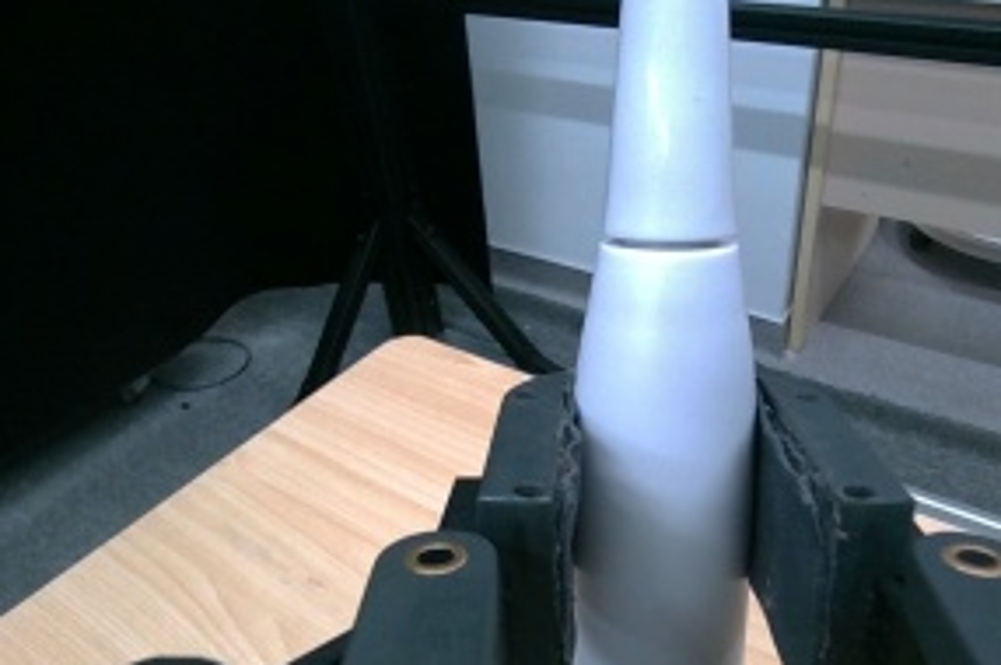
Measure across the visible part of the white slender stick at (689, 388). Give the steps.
Real size ≈ 2.1 cm
Opposite edges: (578, 387), (753, 389)
Size in pixels = √((753 − 578)² + (389 − 387)²) = 175 px
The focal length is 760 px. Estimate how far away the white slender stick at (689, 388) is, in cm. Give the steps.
Depth = focal length × real size / size in pixels = 760 × 2.1 / 175 = 9.1 cm
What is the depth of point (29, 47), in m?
1.110
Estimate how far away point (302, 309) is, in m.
1.759
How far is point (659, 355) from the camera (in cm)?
8.5
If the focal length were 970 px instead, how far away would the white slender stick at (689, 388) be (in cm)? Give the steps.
Depth = focal length × real size / size in pixels = 970 × 2.1 / 175 = 11.6 cm
